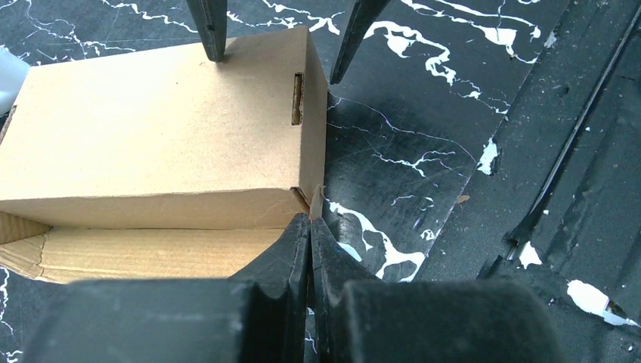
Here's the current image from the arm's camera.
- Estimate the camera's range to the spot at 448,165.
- About 18 centimeters
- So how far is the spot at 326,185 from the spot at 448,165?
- About 7 centimeters
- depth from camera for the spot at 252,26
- About 25 centimeters
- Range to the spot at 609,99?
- About 18 centimeters
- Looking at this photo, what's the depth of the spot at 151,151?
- About 16 centimeters
